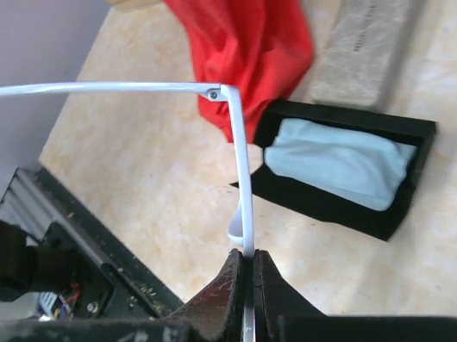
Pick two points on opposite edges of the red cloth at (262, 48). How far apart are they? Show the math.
Actual size: about 13.2 cm
Edge pixels: (195, 76), (308, 30)
Size in the image = sqrt((308 - 195)^2 + (76 - 30)^2) = 122 px
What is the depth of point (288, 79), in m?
0.338
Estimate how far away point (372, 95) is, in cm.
28.4
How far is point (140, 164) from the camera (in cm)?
47.3
